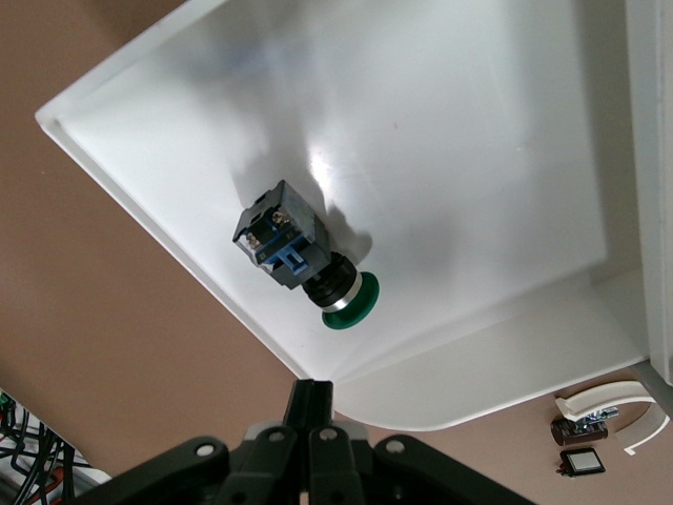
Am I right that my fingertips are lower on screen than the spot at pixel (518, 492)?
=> no
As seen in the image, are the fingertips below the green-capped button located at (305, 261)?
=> yes
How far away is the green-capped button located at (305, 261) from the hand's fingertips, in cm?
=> around 6.4 cm
